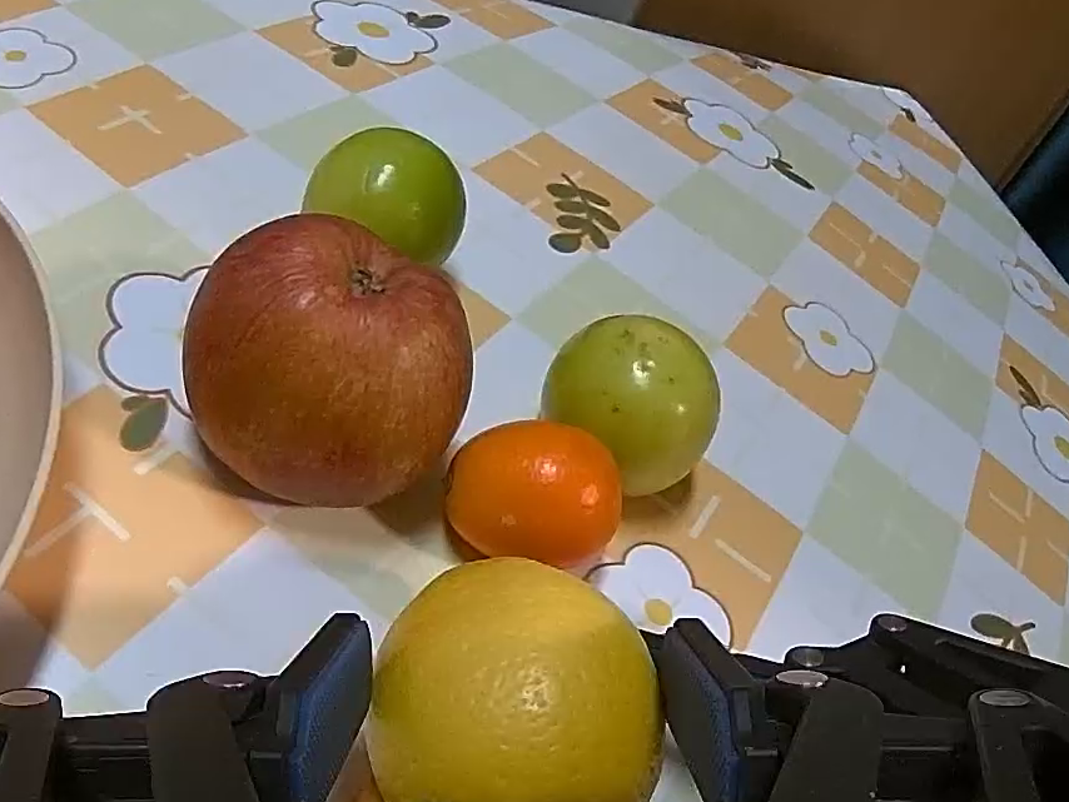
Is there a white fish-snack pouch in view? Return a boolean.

false

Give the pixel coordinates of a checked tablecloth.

[155, 71]

